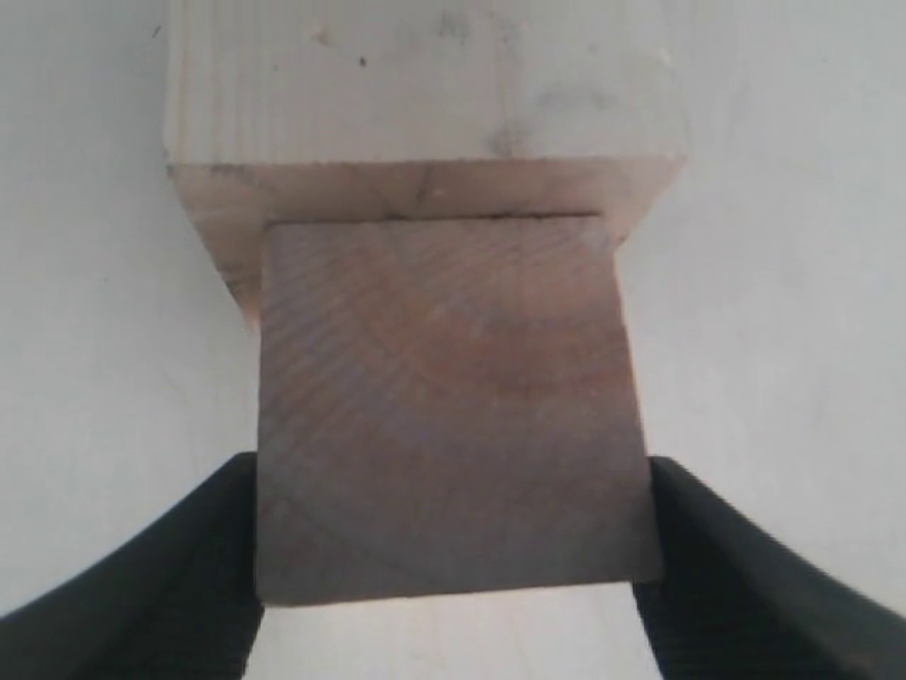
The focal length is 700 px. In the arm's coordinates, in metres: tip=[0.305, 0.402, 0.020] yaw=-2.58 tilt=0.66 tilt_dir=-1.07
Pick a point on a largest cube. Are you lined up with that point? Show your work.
Largest cube: pixel (426, 99)
Where the gripper would land, going straight down: (447, 498)
Offset right in the picture ≈ -0.006 m
Offset up in the picture ≈ 0.050 m
Picture right, in the arm's axes = (cos(yaw), sin(yaw)) = (cos(-2.58), sin(-2.58)) = (-0.846, -0.533)
Picture up, in the arm's axes = (-sin(yaw), cos(yaw)) = (0.533, -0.846)
Move = offset right × picture right + offset up × picture up = -0.006 × (-0.846, -0.533) + 0.050 × (0.533, -0.846) = (0.032, -0.039) m
New position = tip + move = (0.305, 0.402) + (0.032, -0.039) = (0.337, 0.363) m
Distance to move = √(0.032² + (-0.039)²) = 0.050 m
Lined up (within 0.02 m)? 0.050 ≥ 0.02, so no
